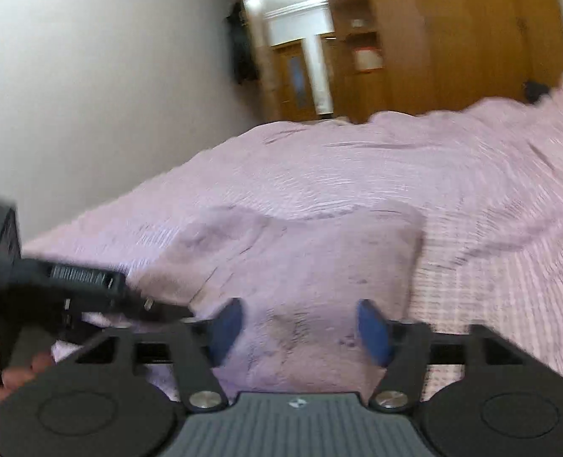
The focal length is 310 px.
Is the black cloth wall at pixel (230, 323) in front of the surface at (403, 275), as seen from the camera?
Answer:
Not in the image
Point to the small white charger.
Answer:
No small white charger visible
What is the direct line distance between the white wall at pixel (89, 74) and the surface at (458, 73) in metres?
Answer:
Approximately 2.68 meters
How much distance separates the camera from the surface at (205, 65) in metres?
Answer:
Approximately 2.60 meters
